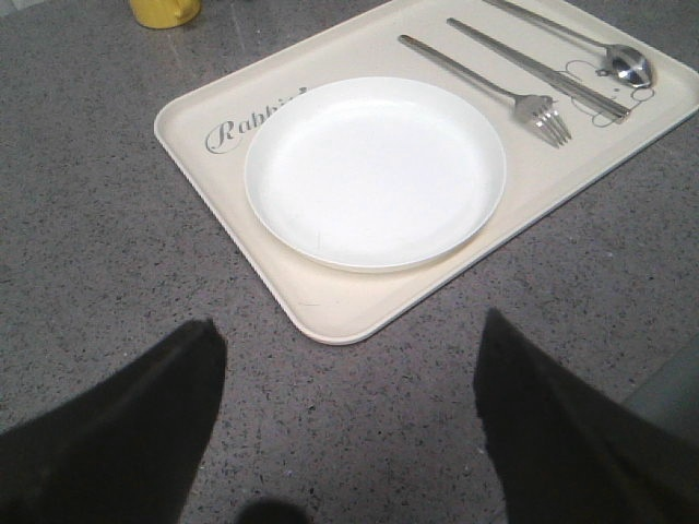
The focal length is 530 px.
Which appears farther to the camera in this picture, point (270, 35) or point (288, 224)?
point (270, 35)

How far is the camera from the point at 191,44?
0.510 meters

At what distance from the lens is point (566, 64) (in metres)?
0.459

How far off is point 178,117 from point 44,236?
5.38 inches

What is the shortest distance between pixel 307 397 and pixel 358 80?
255 millimetres

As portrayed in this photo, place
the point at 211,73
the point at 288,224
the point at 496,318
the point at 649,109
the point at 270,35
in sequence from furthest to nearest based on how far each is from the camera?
the point at 270,35 → the point at 211,73 → the point at 649,109 → the point at 288,224 → the point at 496,318

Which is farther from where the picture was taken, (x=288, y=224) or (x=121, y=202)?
(x=121, y=202)

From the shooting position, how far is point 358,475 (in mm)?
276

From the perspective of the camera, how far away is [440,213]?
0.366 m

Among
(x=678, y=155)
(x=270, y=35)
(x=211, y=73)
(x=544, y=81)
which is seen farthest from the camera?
(x=270, y=35)

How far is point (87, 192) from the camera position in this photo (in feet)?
1.322

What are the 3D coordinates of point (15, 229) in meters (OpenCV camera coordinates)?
(-0.238, -0.006, 0.385)

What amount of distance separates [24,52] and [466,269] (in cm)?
46.6

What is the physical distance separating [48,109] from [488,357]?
47.3cm

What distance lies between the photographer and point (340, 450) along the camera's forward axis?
0.283 m

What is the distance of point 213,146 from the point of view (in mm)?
422

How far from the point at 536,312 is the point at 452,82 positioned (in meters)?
0.220

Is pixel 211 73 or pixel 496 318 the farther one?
pixel 211 73

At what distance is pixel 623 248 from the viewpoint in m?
0.348

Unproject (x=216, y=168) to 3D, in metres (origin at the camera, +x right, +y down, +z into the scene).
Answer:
(-0.101, -0.053, 0.407)

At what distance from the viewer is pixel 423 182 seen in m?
0.384

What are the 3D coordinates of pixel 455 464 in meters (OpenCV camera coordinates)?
(0.054, 0.116, 0.276)
